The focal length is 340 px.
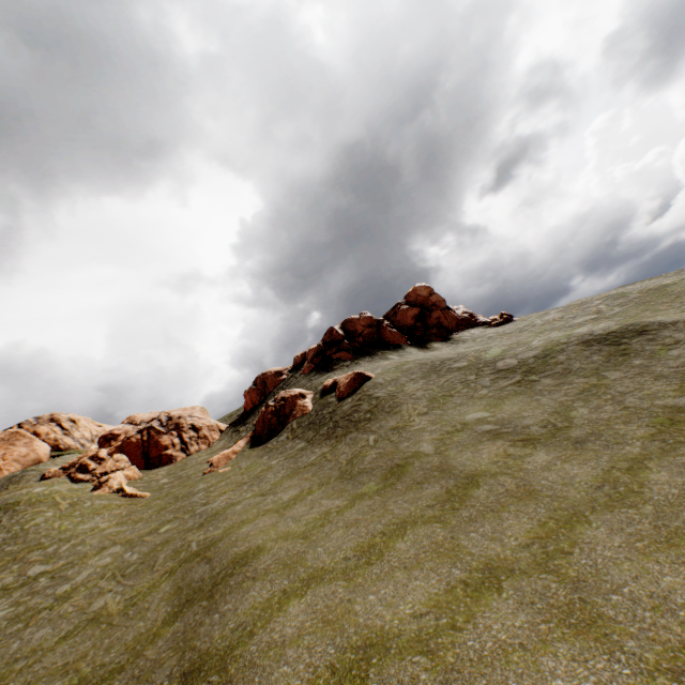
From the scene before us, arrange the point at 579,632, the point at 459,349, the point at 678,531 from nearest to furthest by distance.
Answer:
the point at 579,632 < the point at 678,531 < the point at 459,349

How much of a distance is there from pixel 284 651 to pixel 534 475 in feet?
26.8

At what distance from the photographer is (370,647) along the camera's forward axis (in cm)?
597

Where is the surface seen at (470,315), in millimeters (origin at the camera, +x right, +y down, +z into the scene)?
(15988, -3412, 42812)

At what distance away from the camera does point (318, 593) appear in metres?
8.00

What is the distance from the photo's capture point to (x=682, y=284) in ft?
86.2

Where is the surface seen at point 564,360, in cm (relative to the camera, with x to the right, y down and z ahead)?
(1158, 92, 1786)

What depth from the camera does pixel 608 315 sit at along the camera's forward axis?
26.4 m

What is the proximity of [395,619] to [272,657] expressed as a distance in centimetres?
243

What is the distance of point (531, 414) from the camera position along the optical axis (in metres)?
14.5

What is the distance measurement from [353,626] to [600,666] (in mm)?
3962

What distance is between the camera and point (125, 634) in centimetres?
991

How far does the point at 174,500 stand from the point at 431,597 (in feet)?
64.2

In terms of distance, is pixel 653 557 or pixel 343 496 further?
pixel 343 496

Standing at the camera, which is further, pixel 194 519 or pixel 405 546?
pixel 194 519

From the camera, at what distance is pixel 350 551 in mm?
9430

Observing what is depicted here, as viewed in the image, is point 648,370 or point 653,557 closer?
point 653,557

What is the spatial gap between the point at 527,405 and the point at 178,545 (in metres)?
16.3

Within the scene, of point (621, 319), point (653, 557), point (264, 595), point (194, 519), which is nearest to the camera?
point (653, 557)

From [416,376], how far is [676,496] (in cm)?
1580

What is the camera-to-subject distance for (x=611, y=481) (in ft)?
30.0

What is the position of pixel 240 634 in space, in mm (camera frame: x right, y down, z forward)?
(-2257, 6440, 7562)

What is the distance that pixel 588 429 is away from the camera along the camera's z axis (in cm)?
1212
